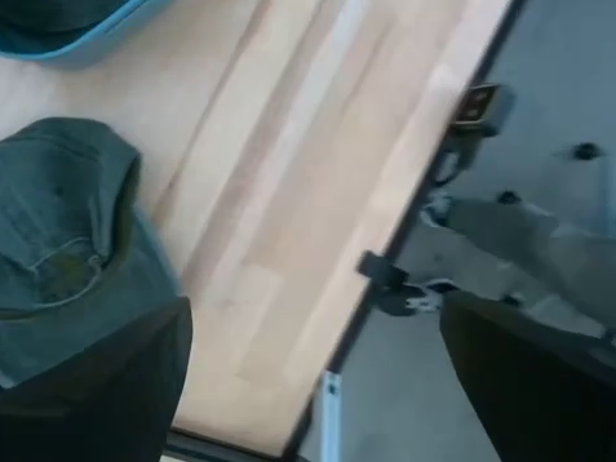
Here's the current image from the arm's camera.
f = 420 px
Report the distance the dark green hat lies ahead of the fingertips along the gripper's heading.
Approximately 200 mm.
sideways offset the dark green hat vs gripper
Left: 213 mm.
